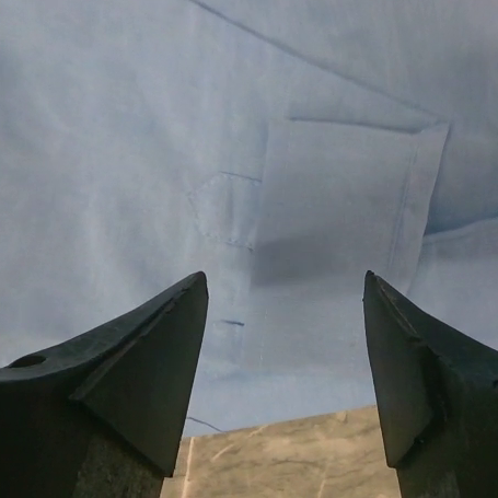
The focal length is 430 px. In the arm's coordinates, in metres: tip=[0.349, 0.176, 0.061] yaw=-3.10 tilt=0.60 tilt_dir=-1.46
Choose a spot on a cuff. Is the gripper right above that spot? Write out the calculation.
Cuff: at (339, 207)
Spot straight below the gripper: (294, 242)
Error right in the picture: about 0.021 m
Error up in the picture: about 0.016 m
Picture right, in the arm's axes = (cos(yaw), sin(yaw)) = (cos(-3.10), sin(-3.10)) = (-0.999, -0.042)
Picture up, in the arm's axes = (-sin(yaw), cos(yaw)) = (0.042, -0.999)
Move = error right * picture right + error up * picture up = 0.021 * (-0.999, -0.042) + 0.016 * (0.042, -0.999) = (-0.020, -0.017) m
New position = tip + move = (0.349, 0.176) + (-0.020, -0.017) = (0.329, 0.159) m
Length of the move = sqrt((-0.020)^2 + (-0.017)^2) = 0.026 m
Lined up (within 0.02 m)? 0.026 >= 0.02, so no
